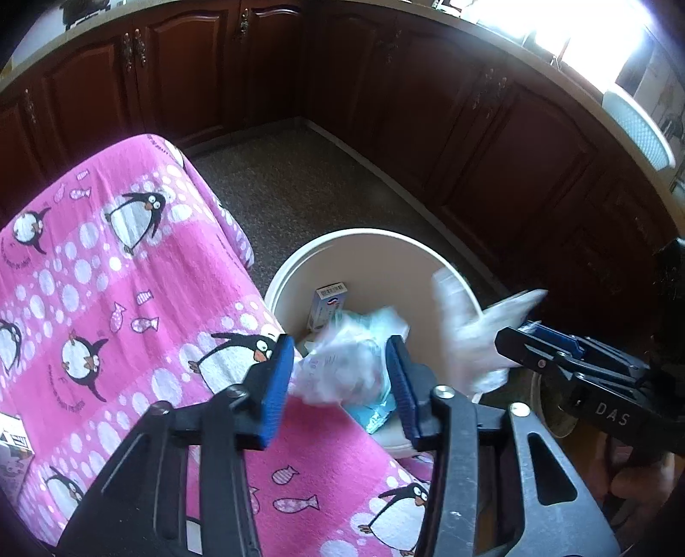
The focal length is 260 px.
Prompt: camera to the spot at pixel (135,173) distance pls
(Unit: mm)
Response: 161 millimetres

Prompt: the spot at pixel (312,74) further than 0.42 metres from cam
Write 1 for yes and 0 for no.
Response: 1

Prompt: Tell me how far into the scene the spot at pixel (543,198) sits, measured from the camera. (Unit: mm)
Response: 602 millimetres

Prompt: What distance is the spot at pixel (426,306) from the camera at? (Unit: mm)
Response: 377 millimetres

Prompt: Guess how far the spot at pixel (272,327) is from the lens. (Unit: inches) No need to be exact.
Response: 6 inches

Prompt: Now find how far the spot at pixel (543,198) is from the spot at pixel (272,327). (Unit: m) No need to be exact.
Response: 0.85 metres

